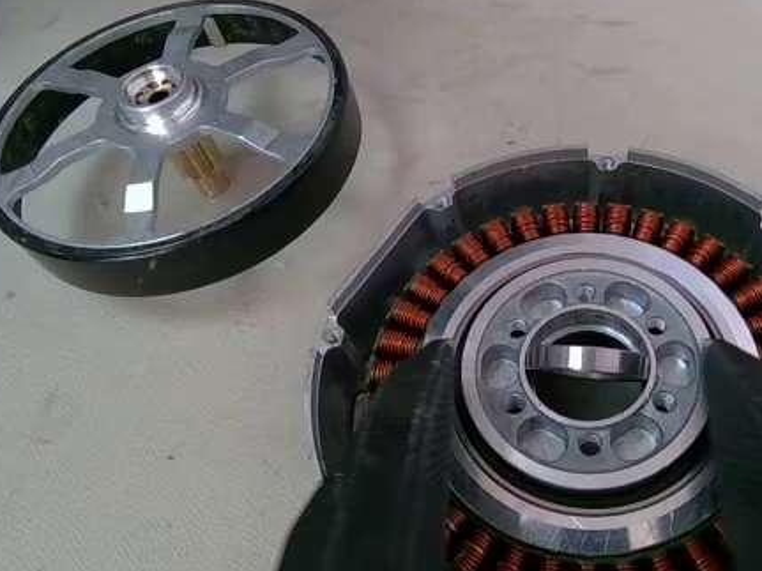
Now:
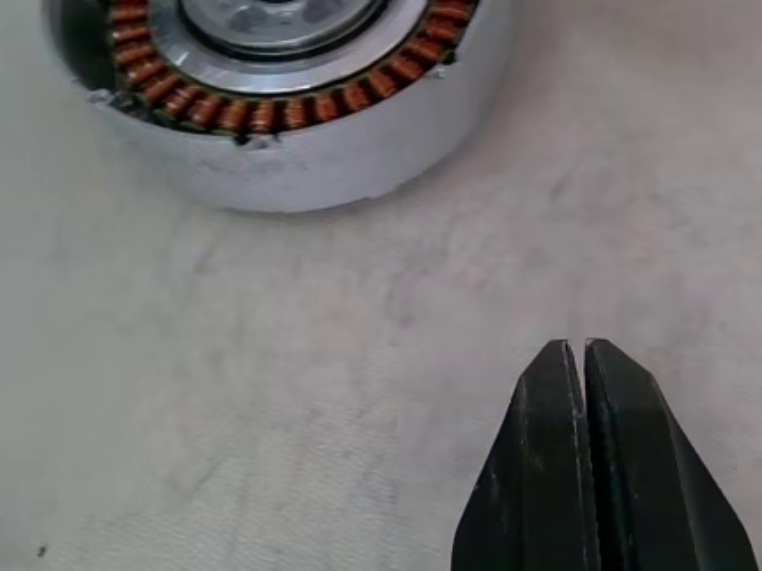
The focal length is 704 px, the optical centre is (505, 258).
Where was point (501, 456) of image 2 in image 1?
on the gripper
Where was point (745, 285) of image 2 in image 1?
out of view
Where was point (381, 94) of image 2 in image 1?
out of view
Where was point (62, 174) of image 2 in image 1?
[280, 523]
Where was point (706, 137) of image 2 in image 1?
out of view
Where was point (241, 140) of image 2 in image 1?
out of view
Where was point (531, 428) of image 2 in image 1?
on the gripper
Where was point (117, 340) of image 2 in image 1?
out of view
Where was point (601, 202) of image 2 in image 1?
out of view
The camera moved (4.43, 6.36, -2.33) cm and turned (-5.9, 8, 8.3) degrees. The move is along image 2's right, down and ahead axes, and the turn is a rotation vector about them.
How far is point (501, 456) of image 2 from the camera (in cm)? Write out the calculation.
Match in image 1: it moves with the camera, so can't triangulate
Depth: about 7.5 cm
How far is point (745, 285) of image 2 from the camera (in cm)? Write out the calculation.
Match in image 1: out of view, so can't triangulate
Depth: about 13.9 cm
